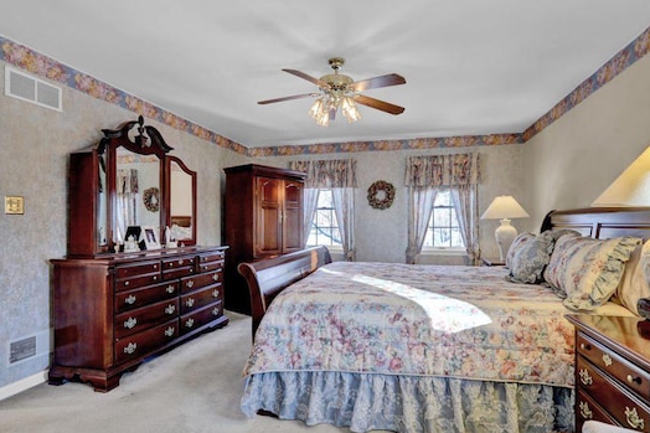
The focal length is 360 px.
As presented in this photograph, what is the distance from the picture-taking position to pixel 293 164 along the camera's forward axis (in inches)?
239

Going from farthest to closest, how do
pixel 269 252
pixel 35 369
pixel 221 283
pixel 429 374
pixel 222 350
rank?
pixel 269 252 > pixel 221 283 > pixel 222 350 > pixel 35 369 > pixel 429 374

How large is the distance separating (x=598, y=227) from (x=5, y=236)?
4439 mm

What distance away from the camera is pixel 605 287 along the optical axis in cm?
197

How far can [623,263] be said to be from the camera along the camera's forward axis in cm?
199

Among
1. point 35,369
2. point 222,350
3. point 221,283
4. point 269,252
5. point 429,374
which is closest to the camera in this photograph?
point 429,374

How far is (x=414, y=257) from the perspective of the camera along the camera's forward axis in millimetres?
5466

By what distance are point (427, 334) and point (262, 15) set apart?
221 cm

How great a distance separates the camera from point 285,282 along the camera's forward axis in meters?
2.95

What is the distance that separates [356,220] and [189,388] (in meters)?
3.65

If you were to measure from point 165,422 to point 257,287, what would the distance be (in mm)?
1017

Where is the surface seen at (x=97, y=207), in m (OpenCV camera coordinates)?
(-1.95, -0.07, 3.14)

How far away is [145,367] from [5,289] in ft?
3.93

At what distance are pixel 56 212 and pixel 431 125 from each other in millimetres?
4291

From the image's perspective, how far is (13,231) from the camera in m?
2.72

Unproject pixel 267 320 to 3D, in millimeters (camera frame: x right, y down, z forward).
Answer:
(-369, 674, 2293)

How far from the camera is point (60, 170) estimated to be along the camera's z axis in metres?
3.09

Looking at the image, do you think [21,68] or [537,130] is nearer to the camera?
[21,68]

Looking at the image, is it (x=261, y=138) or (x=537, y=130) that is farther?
(x=261, y=138)

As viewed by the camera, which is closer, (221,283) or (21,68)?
(21,68)

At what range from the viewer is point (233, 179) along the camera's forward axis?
5250 millimetres

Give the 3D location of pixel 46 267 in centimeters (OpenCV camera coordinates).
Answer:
(-225, 42, 294)

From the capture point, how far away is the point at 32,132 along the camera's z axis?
290 centimetres
